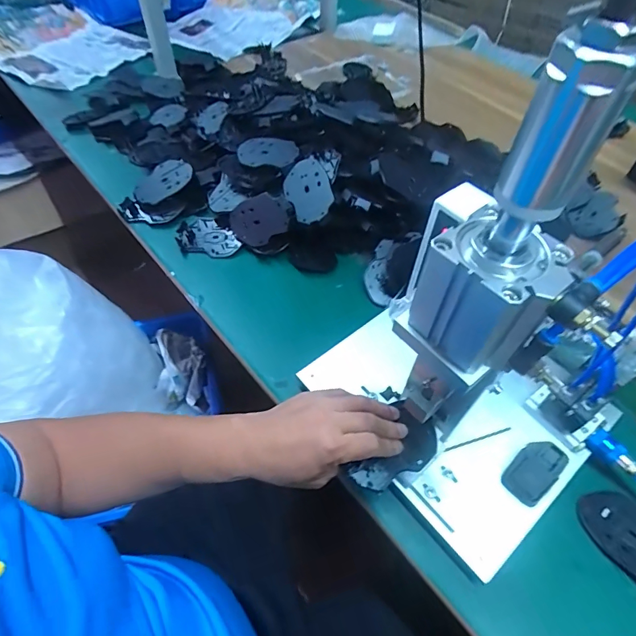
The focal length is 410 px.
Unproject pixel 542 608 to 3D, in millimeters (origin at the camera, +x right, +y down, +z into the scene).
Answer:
(232, 299, 426)

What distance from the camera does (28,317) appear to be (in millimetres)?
764

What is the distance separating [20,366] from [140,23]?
33.84 inches

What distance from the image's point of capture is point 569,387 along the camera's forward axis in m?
0.461

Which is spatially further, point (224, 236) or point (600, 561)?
point (224, 236)

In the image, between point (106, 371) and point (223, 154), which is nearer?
point (223, 154)

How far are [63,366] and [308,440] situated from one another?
560 mm

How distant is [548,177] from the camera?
0.618 feet

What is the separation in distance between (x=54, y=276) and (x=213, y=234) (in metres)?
0.355

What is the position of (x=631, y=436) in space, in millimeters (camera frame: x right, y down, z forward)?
(386, 145, 510)

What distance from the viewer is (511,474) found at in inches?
18.21

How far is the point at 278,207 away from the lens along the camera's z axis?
64.1 centimetres

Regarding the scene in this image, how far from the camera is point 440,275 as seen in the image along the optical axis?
247 mm

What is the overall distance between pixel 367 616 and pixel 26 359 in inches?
26.18

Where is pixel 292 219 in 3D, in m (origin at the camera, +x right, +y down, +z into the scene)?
(-0.039, -0.154, 0.646)

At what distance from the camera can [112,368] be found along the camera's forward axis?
0.844 meters

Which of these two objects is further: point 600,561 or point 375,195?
point 375,195

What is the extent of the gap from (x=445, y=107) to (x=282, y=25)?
0.611 meters

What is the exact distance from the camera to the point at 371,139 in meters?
0.721

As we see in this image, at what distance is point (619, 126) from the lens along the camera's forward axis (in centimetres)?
94.4

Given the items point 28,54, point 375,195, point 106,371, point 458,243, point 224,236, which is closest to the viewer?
point 458,243

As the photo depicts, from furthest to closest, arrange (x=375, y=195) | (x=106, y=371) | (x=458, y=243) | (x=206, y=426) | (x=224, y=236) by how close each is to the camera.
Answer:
1. (x=106, y=371)
2. (x=224, y=236)
3. (x=375, y=195)
4. (x=206, y=426)
5. (x=458, y=243)

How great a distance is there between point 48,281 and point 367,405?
0.701m
